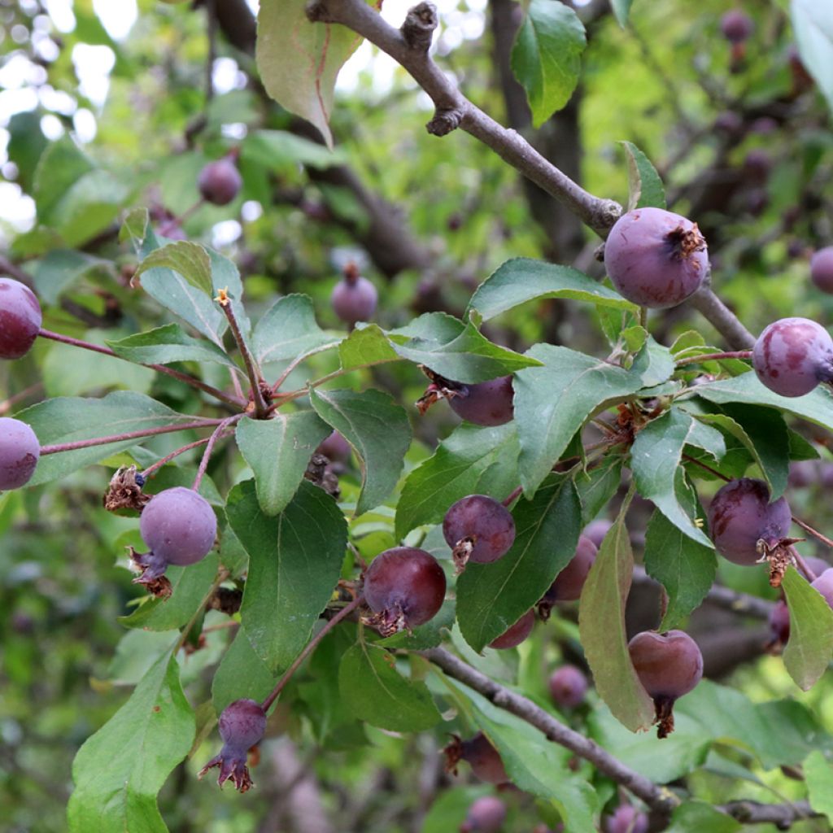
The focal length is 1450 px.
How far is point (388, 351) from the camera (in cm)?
29.6
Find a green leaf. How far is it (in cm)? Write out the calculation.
Position in the image: (613, 631)
Edges: (620, 513), (623, 725)
Size in pixels = sqrt((623 - 620)**2 + (725 - 513)**2) = 212 px
Actual size ~ 4.5 cm
Depth = focal length * actual size / size in pixels = 1450 * 4.5 / 212 = 30.8 cm
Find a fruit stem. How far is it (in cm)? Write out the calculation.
Position in the image: (154, 368)
Edges: (40, 331), (243, 403)
Size in pixels = sqrt((243 - 40)**2 + (403 - 331)**2) = 215 px
Actual size ~ 4.8 cm
Depth = focal length * actual size / size in pixels = 1450 * 4.8 / 215 = 32.4 cm
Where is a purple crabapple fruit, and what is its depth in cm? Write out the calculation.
Position in the image: (665, 670)
Edges: (663, 633), (669, 733)
Size in pixels = sqrt((669 - 663)**2 + (733 - 633)**2) = 100 px
Actual size ~ 2.2 cm
Depth = focal length * actual size / size in pixels = 1450 * 2.2 / 100 = 31.9 cm
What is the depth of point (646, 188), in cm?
31.4
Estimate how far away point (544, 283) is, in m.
0.300
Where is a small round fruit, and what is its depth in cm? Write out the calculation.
Position in the image: (656, 257)
Edges: (611, 233), (701, 282)
Size in pixels = sqrt((701 - 611)**2 + (282 - 233)**2) = 102 px
Actual size ~ 2.1 cm
Depth = focal length * actual size / size in pixels = 1450 * 2.1 / 102 = 29.9 cm
